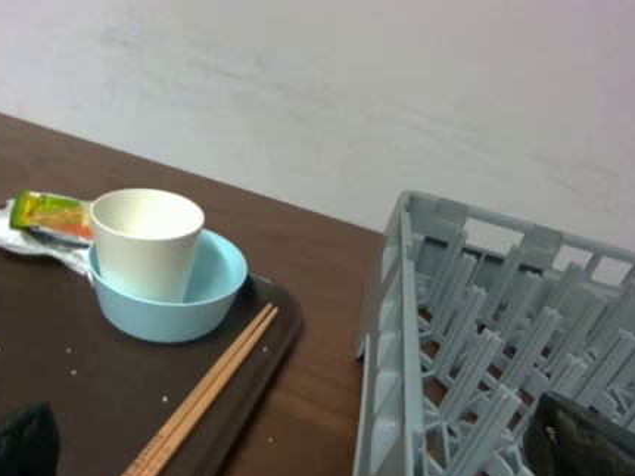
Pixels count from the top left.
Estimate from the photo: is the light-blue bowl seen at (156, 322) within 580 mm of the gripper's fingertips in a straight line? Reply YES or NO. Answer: YES
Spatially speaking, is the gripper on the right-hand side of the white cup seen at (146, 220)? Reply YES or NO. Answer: YES
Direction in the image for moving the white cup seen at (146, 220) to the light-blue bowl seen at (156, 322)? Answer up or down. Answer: down
